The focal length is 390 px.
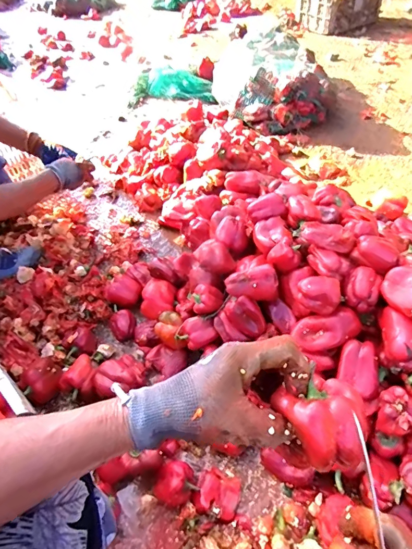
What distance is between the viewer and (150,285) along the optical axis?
33.25 inches

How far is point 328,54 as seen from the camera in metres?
1.34

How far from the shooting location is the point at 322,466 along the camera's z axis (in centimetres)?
28.5

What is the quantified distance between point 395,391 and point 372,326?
0.12m

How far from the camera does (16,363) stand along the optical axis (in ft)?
2.42

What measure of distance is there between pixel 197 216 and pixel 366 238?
16.25 inches

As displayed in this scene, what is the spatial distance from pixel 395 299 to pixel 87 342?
0.58 m

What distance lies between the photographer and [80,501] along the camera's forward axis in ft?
1.10

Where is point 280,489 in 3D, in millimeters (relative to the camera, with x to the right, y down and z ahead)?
(123, 357, 648)

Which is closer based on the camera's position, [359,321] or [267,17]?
[359,321]

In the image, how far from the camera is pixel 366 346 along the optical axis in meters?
0.65

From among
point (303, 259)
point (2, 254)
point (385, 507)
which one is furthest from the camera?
point (2, 254)

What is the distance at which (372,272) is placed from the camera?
2.113 ft

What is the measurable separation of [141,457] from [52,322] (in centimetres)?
33.5

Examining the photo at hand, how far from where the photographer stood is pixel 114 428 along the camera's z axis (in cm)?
28.1

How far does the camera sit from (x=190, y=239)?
92.6 centimetres

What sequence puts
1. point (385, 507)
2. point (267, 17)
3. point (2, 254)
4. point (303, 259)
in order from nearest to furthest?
1. point (385, 507)
2. point (303, 259)
3. point (2, 254)
4. point (267, 17)

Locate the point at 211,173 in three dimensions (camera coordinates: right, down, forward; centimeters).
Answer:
(1.3, -24.8, 95.5)

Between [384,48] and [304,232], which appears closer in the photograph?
[304,232]

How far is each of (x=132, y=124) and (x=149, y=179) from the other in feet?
1.03

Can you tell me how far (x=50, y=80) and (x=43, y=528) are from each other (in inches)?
49.45

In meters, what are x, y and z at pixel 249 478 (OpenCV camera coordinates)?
(0.073, 0.346, 0.662)

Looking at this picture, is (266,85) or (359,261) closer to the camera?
(359,261)
